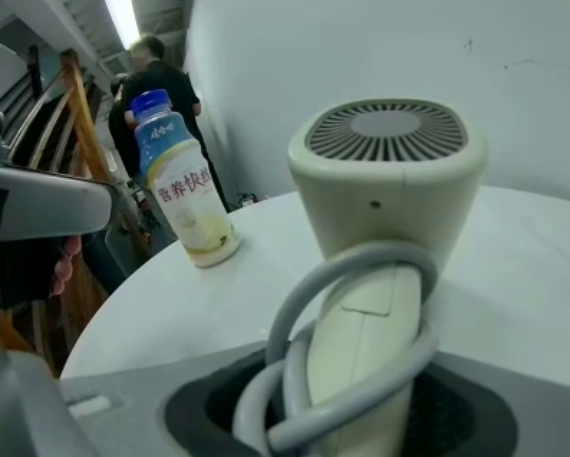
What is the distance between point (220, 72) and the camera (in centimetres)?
139.3

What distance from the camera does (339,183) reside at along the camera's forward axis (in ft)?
0.222

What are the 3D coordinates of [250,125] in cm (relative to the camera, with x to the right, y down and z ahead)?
(-21.4, -58.7, 121.6)

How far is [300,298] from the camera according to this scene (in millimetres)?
77

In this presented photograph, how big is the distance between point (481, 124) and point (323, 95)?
0.441m

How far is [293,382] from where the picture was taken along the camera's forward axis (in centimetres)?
6.1

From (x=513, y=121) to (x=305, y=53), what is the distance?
23.06 inches

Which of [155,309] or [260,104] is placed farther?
[260,104]

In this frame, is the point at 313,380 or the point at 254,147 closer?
the point at 313,380

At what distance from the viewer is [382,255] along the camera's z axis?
70 mm

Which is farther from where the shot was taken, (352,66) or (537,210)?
(352,66)

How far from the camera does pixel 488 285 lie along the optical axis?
11.5 cm

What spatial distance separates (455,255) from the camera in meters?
0.153

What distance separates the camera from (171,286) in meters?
0.256

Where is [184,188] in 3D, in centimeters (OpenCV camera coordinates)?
(-10.2, -3.9, 21.8)

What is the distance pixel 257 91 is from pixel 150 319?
3.429 feet

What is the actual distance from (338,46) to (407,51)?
0.681ft
